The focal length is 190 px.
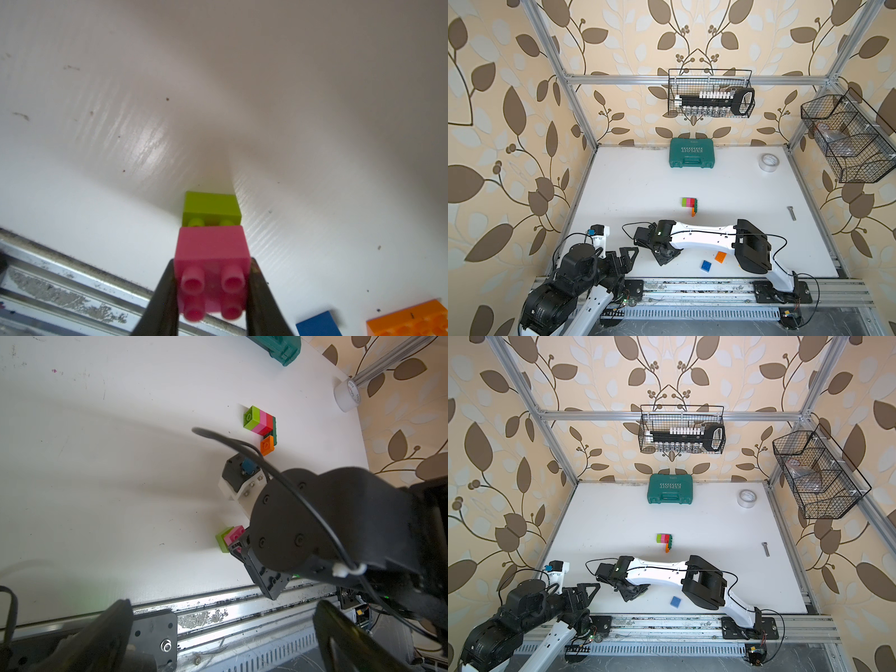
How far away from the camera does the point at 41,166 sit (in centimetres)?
9.6

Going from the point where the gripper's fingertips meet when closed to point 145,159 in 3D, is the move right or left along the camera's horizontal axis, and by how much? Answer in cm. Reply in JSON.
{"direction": "left", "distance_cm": 3.8}

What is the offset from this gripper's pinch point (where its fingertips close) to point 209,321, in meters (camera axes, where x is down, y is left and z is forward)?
(0.074, 0.006, 0.067)

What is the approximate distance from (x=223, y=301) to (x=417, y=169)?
0.155m

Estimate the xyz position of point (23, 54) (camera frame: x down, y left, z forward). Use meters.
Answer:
(-0.049, 0.092, 0.078)

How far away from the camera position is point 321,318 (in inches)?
6.81

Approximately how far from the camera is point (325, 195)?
0.136m

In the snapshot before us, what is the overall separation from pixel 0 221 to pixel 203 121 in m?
0.135

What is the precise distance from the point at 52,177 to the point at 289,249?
0.535ft

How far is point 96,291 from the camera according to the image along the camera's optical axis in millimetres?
133

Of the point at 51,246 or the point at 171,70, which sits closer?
the point at 171,70

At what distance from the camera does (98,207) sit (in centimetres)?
11.1

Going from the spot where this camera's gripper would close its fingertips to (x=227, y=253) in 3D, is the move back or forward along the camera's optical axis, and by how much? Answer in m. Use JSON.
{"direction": "back", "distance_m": 0.018}

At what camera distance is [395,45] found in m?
0.108

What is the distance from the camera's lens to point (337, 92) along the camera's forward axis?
111mm

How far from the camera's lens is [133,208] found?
11.5cm

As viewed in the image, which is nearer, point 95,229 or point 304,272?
point 95,229

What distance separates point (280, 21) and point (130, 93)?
8.1 cm

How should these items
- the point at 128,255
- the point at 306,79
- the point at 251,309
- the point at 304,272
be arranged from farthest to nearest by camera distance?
the point at 304,272
the point at 128,255
the point at 306,79
the point at 251,309

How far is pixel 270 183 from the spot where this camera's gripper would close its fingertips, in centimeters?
6.2

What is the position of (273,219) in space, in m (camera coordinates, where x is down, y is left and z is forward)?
(0.034, -0.034, 0.136)

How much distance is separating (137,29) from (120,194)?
8.3 centimetres

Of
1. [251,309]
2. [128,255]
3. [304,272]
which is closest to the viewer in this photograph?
[251,309]

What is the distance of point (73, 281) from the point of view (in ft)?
0.415

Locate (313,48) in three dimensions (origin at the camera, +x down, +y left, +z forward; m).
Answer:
(-0.058, -0.046, 0.101)

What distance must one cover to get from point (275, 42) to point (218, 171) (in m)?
0.070

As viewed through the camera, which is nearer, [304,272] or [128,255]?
[128,255]
